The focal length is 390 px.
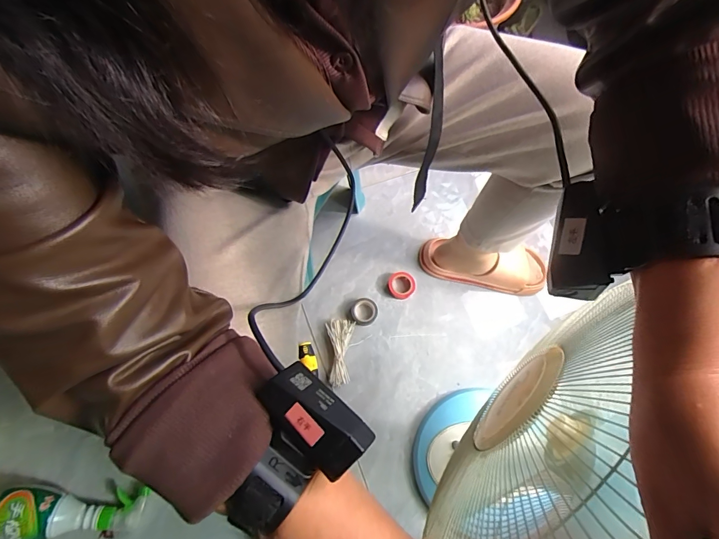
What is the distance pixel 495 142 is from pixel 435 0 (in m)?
0.28

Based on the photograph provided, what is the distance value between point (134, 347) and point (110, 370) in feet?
0.07

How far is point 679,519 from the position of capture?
0.18m

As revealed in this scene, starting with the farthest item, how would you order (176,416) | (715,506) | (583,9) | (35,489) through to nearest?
(35,489) → (583,9) → (176,416) → (715,506)

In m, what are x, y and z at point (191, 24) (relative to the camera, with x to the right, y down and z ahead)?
(-0.072, -0.105, 0.165)

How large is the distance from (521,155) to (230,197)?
0.34 m

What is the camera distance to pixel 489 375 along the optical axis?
0.76 m

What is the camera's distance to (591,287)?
22.3 cm

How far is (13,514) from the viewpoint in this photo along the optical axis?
0.60m

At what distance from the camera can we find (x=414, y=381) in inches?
29.98

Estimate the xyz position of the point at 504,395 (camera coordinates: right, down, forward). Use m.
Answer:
(0.161, 0.140, 0.428)

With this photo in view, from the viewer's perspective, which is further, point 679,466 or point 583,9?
point 583,9

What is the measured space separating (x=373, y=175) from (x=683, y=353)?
30.64 inches

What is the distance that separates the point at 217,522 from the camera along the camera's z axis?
68.3 cm

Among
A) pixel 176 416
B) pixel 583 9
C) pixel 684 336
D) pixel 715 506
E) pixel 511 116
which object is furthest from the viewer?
pixel 511 116

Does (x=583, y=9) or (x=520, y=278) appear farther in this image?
(x=520, y=278)

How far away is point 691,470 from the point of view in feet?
0.57

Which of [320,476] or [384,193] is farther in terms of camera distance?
[384,193]

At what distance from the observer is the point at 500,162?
48.2 centimetres

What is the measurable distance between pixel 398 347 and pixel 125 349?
0.62 meters

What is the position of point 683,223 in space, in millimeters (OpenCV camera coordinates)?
(159, -23, 190)

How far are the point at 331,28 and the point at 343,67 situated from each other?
29 mm

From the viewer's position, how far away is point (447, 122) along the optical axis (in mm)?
459
